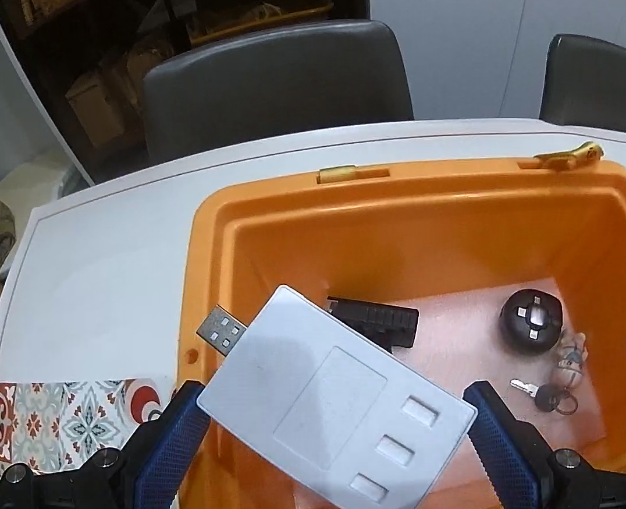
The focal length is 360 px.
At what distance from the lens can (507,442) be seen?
0.073 metres

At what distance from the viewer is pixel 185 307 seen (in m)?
0.156

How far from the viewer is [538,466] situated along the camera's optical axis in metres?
0.060

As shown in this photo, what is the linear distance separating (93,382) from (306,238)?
26.7cm

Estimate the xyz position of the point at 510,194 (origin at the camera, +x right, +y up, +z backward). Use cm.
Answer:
(11.7, 3.8, -18.9)

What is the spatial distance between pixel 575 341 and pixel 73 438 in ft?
1.533

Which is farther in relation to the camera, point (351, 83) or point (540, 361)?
point (351, 83)

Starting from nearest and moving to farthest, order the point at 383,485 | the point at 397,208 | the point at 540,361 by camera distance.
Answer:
1. the point at 383,485
2. the point at 397,208
3. the point at 540,361

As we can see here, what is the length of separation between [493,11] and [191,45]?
71.3cm

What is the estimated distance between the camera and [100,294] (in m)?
0.350

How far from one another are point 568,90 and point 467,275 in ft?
1.303

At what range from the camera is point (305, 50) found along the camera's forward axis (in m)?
0.428

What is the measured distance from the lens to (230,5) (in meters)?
0.860

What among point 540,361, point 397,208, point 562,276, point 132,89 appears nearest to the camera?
point 397,208

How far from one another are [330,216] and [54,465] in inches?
14.11

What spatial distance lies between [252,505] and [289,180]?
16.6cm

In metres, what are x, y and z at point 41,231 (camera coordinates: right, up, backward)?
(-0.422, 0.047, -0.437)

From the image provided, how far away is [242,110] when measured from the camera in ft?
1.522

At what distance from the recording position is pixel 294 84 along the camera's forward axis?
45.2 cm

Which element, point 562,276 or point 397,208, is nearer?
point 397,208

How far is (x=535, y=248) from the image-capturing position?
0.770 ft

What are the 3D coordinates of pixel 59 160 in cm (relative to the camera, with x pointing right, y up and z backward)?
(-91.6, 36.1, -102.6)

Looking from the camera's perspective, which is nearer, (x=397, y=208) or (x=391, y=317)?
(x=397, y=208)
